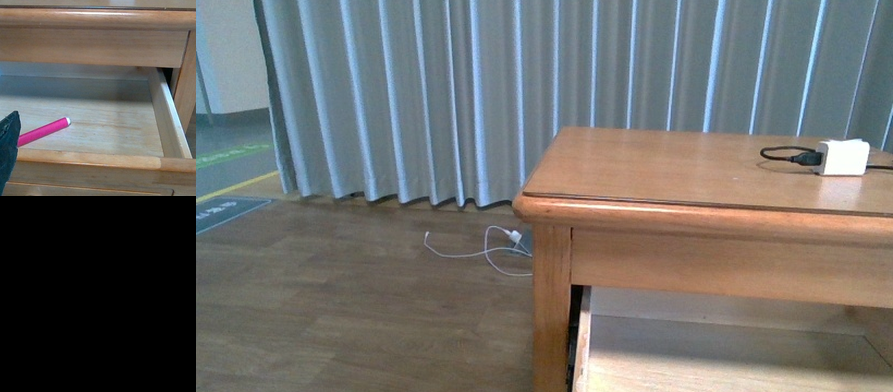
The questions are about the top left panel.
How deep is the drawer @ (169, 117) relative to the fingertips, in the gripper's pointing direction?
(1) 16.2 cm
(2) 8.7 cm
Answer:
1
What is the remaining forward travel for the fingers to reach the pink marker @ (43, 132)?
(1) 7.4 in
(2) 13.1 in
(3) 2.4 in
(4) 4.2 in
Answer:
1
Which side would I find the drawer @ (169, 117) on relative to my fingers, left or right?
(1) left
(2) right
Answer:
2
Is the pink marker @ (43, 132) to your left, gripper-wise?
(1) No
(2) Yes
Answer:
2
